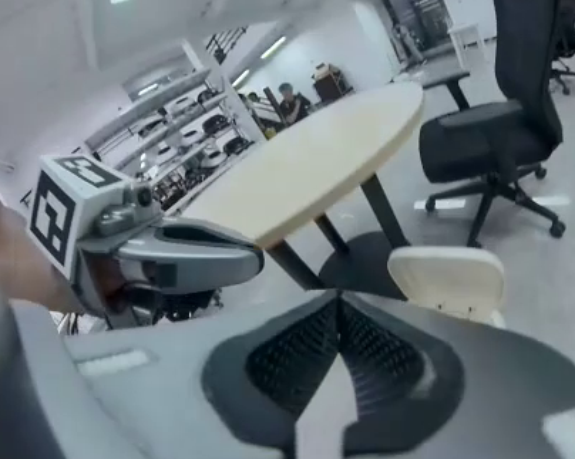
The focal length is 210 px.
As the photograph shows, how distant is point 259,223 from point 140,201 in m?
0.177

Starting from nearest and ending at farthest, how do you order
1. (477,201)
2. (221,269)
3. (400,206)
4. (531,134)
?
(221,269), (531,134), (477,201), (400,206)

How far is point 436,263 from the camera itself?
0.241 m

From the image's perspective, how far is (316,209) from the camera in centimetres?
28.5

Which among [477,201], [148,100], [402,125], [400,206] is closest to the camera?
[402,125]

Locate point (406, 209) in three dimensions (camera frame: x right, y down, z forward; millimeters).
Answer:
(696, -101, 1144)

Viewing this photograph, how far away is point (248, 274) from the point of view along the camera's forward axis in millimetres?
176

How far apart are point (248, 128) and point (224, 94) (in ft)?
1.845

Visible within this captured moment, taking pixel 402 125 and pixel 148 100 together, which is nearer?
pixel 402 125

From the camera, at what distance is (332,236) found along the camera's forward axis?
111.9 centimetres

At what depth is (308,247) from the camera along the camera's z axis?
5.047 ft

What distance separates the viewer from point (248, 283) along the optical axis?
64.95 inches

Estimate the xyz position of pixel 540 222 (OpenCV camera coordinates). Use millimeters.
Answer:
(1016, 31, 521)

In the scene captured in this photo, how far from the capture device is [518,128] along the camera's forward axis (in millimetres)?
391

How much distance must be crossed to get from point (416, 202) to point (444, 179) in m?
0.600

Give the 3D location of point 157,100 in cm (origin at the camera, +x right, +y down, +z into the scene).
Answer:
(-166.1, -145.8, 223.8)

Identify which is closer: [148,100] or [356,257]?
[356,257]

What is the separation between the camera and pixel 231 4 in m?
2.298

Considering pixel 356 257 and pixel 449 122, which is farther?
pixel 356 257

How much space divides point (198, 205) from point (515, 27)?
49.87 inches

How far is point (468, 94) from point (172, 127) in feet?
11.492

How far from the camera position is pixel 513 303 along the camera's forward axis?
1.595 ft

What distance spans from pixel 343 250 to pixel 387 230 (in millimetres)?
428
